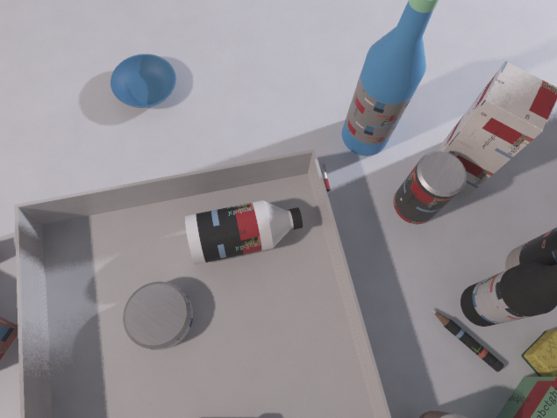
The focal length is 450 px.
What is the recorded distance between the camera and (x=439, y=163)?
0.58 meters

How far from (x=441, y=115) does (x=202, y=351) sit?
532 millimetres

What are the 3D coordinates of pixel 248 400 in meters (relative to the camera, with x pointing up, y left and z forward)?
(-0.246, 0.038, 0.590)

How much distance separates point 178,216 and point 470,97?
528 mm

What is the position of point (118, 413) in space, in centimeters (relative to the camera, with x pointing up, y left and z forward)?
(-25.5, 20.0, 58.1)

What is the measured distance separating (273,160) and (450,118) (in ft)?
1.09

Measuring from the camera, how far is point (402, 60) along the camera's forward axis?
52.1 cm

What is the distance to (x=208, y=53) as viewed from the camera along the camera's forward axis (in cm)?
77.8

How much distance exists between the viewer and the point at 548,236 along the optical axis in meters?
0.57

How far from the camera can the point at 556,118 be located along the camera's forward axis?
76.0 cm

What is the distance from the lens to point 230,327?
62.1cm

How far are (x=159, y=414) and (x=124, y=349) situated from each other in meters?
0.10

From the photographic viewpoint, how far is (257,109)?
29.27 inches

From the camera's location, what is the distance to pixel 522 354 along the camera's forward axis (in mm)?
621

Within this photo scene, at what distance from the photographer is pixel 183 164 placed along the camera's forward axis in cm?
70.4

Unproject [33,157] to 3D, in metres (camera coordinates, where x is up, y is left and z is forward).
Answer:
(0.078, 0.370, 0.699)
